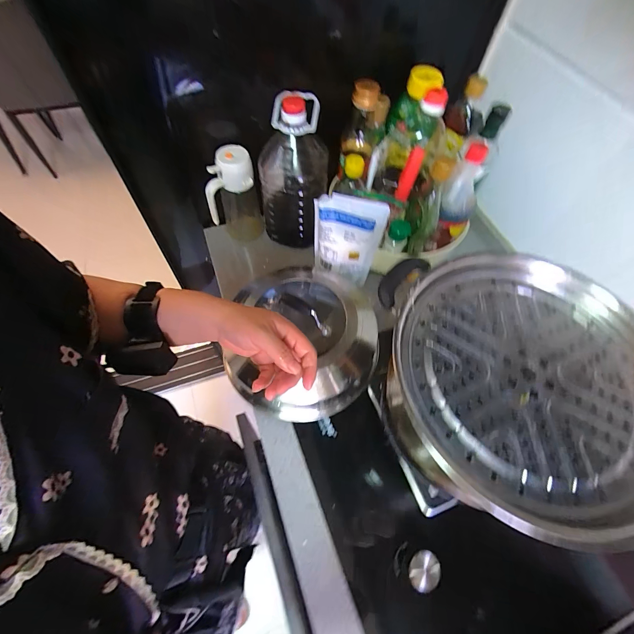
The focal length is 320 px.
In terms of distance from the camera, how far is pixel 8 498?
6.58 inches

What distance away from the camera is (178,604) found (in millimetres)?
313

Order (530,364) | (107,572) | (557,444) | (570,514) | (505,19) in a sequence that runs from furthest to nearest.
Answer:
(505,19), (530,364), (557,444), (570,514), (107,572)

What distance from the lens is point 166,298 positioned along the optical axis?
37.6 cm

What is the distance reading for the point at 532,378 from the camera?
34.0 cm

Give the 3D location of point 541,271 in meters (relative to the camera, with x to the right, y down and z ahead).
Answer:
(0.275, -0.055, 0.395)

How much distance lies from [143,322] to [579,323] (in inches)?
19.76

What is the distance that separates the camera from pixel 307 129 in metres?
0.53

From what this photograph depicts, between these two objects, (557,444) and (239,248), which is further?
(239,248)

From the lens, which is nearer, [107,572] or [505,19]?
[107,572]

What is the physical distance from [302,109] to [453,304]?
381mm

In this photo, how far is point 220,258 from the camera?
75.2 cm

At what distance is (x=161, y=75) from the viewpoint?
1261mm

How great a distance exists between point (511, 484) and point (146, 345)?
38.9 centimetres

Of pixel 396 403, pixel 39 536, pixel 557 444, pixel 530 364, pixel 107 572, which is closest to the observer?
pixel 39 536

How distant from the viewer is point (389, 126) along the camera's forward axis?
0.59 meters

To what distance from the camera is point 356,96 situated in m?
0.52

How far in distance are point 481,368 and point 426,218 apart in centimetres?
28.9

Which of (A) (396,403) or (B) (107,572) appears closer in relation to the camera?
(B) (107,572)

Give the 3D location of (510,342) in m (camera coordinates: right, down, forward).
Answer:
(0.216, 0.028, 0.360)

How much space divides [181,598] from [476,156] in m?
0.66

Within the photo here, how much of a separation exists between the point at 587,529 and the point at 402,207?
0.47 m

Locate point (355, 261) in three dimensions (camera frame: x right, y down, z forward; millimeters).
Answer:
(69, -100, 582)
